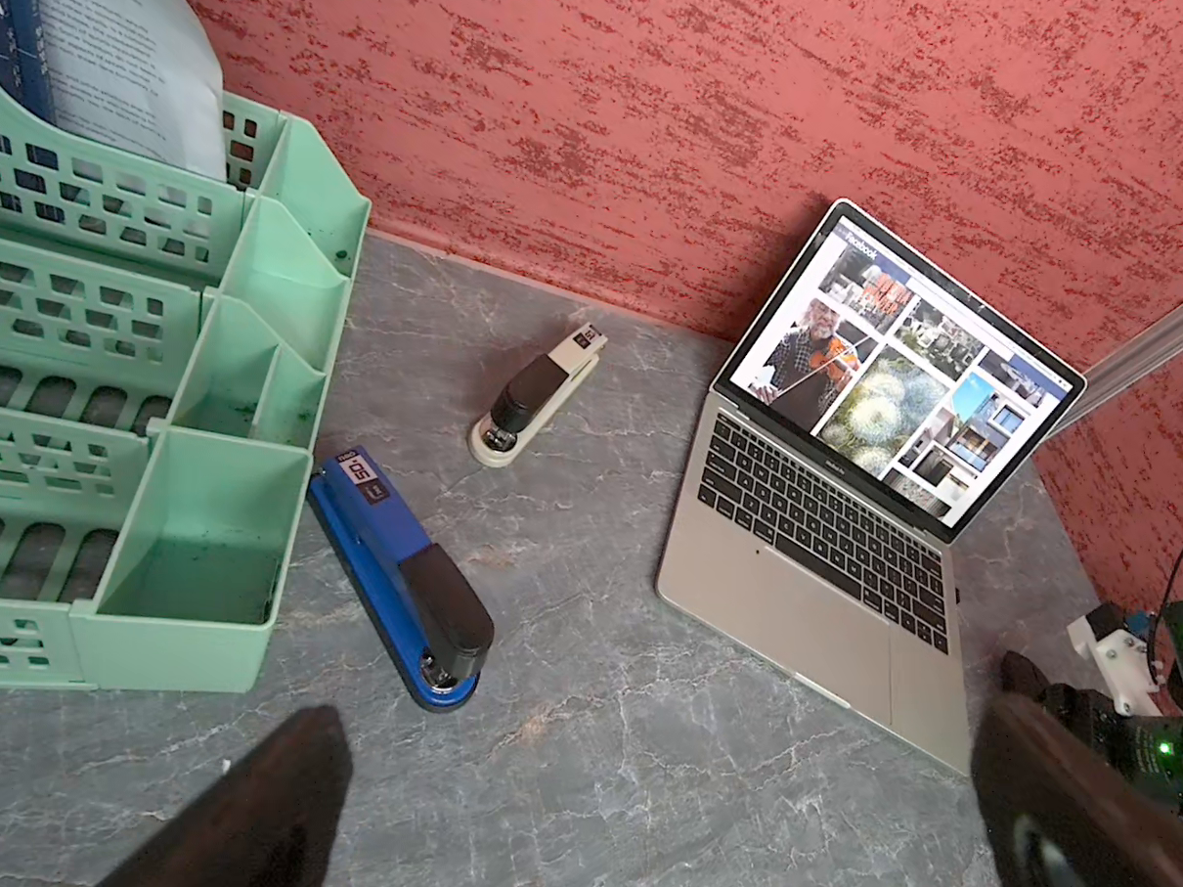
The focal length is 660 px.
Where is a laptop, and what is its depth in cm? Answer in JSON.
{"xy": [880, 403], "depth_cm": 64.2}
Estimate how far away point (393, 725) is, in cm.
36.0
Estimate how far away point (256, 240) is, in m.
0.42
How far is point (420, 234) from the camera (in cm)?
59.7
